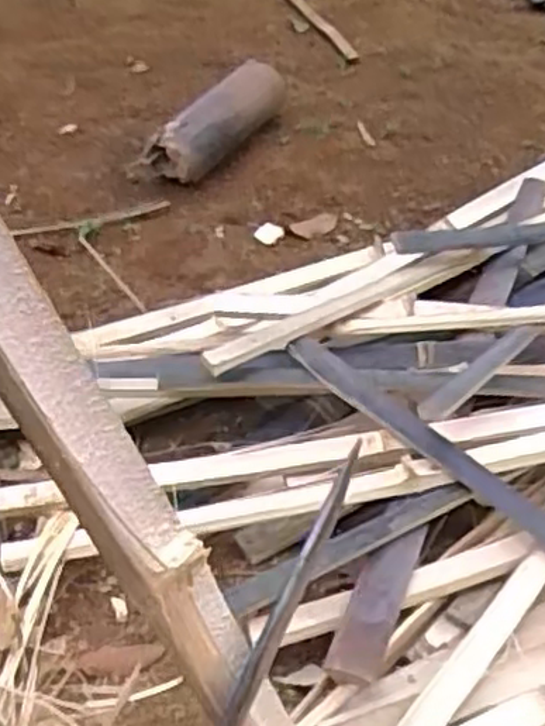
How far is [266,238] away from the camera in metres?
1.371

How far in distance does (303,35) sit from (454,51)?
329 mm

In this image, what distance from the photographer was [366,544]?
0.827m

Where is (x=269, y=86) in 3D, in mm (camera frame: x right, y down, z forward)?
(-5, -504, 1558)

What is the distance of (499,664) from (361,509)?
200 mm

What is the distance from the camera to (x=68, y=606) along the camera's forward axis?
2.828 feet

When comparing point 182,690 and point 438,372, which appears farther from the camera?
point 438,372

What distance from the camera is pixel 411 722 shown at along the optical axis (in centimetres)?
74.7

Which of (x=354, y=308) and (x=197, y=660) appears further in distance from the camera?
(x=354, y=308)

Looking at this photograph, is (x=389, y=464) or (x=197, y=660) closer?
(x=197, y=660)

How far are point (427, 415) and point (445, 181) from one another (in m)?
0.853

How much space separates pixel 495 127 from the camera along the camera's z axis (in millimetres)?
1689

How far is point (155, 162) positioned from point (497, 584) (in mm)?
895

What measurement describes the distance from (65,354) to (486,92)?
1.655m

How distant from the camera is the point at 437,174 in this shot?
5.116ft

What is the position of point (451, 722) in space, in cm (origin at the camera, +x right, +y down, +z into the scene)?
(15.4, 30.8, 75.4)

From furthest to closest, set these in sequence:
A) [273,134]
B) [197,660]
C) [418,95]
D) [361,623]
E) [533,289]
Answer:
[418,95], [273,134], [533,289], [361,623], [197,660]

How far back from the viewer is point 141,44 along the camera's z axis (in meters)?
1.944

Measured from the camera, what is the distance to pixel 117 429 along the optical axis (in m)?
0.337

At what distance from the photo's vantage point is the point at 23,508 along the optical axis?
893mm

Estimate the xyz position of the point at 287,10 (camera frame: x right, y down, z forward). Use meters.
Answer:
(0.036, -0.814, 1.969)

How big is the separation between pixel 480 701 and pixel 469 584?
10.8 cm

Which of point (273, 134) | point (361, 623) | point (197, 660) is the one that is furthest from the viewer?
point (273, 134)
